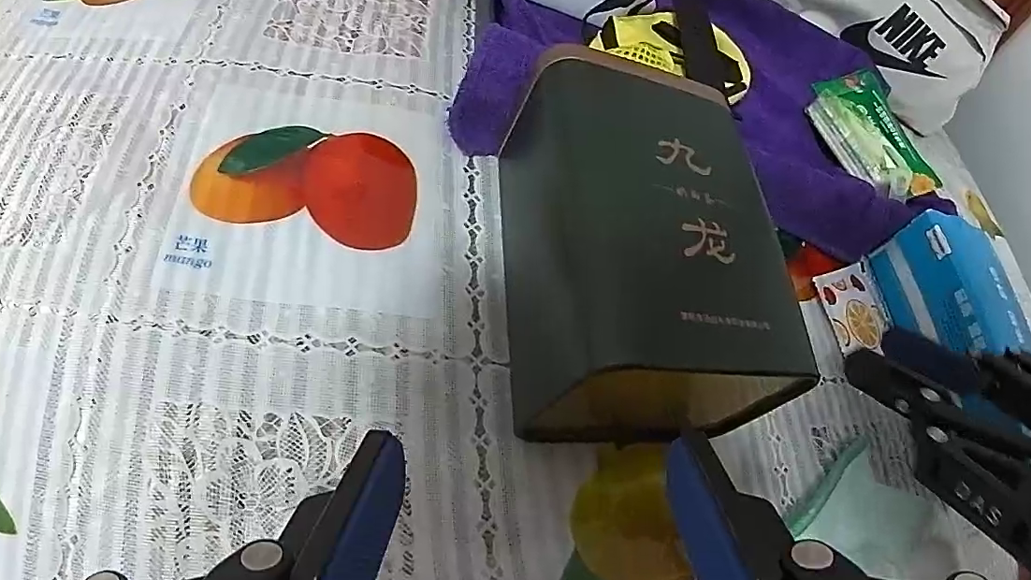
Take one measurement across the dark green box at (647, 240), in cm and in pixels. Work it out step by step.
Actual span ≈ 8.9 cm
Opposite edges: (504, 248), (774, 233)
Span in pixels = √((774 − 504)² + (248 − 233)²) = 270 px
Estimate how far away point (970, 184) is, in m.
0.51
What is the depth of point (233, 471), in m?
0.14
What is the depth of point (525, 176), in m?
0.19
